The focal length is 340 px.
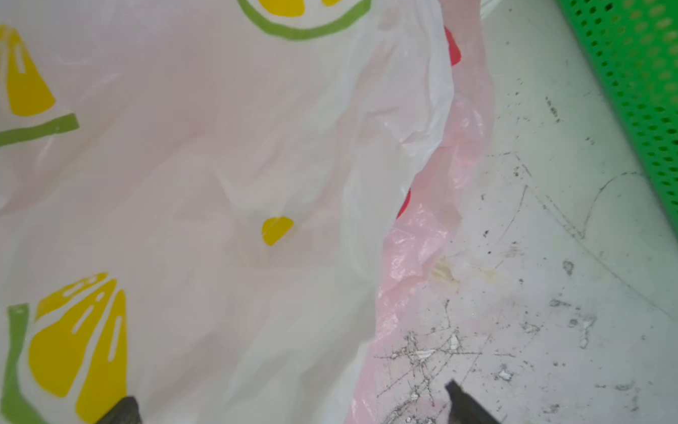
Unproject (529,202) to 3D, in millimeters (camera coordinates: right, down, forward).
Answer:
(138, -6, 273)

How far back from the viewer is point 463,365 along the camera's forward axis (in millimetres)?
269

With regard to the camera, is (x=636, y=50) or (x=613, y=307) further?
(x=613, y=307)

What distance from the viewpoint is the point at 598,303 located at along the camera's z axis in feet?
0.924

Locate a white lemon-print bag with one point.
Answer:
(132, 163)

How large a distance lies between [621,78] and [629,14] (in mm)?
43

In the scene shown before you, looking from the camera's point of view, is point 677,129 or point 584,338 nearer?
point 677,129

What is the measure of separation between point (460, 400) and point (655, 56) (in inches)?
8.91

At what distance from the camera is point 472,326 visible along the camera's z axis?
0.269 meters

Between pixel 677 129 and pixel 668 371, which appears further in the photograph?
pixel 668 371

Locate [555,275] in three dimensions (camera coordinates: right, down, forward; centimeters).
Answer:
(15.9, 4.5, 27.7)

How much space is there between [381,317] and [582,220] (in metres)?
0.163

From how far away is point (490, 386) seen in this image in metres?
0.272

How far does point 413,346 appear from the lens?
0.263 m

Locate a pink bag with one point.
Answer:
[421,242]

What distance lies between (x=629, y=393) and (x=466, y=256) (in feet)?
0.524

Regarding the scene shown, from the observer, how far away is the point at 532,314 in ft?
0.902

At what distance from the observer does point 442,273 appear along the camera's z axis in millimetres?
265

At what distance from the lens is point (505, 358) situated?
0.273 metres
